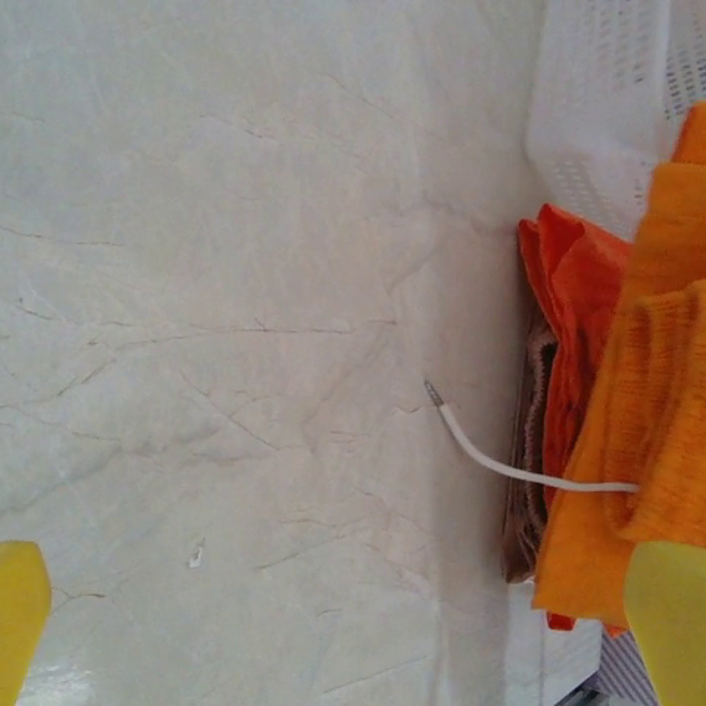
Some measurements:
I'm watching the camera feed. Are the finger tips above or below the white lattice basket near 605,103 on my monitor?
Below
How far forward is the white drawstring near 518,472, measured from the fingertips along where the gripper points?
0.239 m
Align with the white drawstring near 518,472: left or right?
Right
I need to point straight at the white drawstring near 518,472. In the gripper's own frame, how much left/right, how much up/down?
Right 0.123 m, down 0.164 m
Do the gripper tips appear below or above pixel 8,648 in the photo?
Above
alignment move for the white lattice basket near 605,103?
Right 0.186 m, up 0.055 m
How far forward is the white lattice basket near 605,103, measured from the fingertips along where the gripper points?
0.355 m
